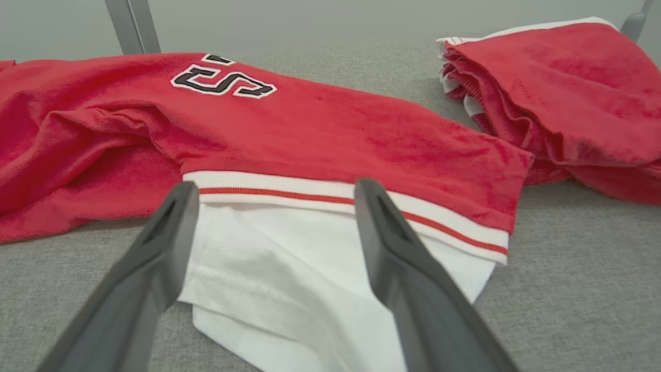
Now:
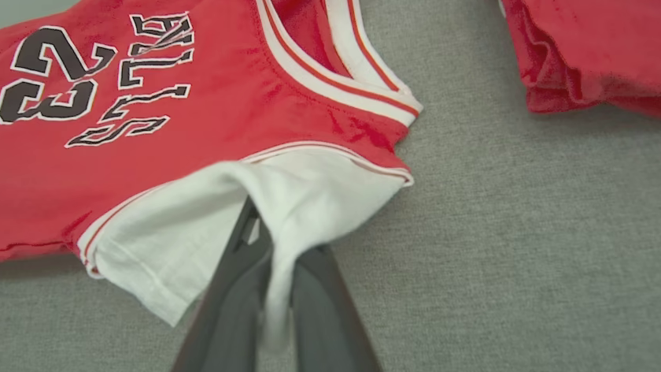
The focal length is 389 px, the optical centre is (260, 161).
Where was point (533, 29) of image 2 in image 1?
[512, 108]
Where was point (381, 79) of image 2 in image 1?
hidden
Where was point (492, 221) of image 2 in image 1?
[495, 272]
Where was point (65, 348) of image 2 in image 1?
out of view
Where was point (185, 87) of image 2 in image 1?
hidden
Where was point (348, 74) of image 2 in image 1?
hidden
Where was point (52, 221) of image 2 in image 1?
moved
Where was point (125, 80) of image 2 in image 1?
hidden
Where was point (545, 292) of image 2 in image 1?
[557, 338]
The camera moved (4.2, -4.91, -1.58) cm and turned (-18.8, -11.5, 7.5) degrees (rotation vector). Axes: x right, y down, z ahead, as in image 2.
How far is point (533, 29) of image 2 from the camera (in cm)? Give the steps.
In image 1: (512, 108)
Lens distortion: small
With the camera's turn undone = (512, 108) rotated by (18.8, 11.5, -7.5) degrees = (668, -111)
Disparity in y = -111 - 29 = -140 px
Pixels from centre = -111 - 161 = -272 px
Depth = (focal length × move down - pixels from centre × move ahead) / disparity = (389 × (-4.91) - (-272) × (-1.58)) / (-140) = (-1909.99 - 429.76) / (-140) = -2339.75 / (-140) = 16.7 cm
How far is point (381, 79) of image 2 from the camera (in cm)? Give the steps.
In image 1: hidden, so can't triangulate
Depth by eye ≈ 22.4 cm
